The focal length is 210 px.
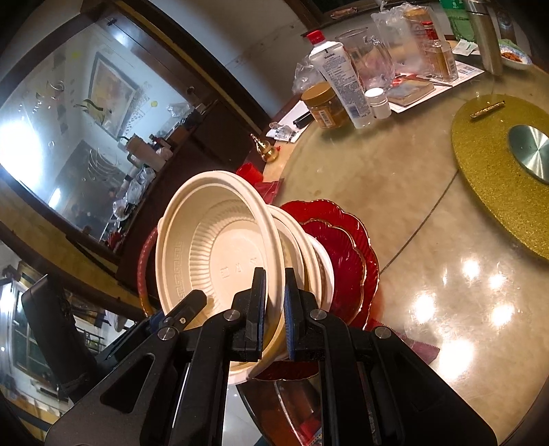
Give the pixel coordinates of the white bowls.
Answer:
(308, 247)

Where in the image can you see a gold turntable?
(497, 171)

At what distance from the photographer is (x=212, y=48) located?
4.122ft

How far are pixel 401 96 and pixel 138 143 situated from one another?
1155 mm

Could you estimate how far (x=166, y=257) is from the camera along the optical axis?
18.5cm

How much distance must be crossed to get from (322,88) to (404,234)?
11.49 inches

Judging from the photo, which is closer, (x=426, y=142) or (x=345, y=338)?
(x=345, y=338)

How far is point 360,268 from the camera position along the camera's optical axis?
183 millimetres

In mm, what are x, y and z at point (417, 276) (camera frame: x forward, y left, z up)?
(193, -164, -58)

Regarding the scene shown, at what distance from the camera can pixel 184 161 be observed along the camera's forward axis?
3.599 ft

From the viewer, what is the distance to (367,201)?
28.5 cm

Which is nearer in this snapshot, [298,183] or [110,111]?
[298,183]

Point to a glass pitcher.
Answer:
(370, 58)

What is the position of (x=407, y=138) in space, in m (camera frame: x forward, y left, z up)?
(0.288, -0.233, 0.147)

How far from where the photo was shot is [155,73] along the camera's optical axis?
1040 mm

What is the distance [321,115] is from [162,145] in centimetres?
103.8

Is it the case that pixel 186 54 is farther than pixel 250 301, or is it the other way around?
pixel 186 54

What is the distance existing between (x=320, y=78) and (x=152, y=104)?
1.085 metres

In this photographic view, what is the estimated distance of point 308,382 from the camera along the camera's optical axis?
198 mm

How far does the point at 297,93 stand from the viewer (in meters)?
0.617
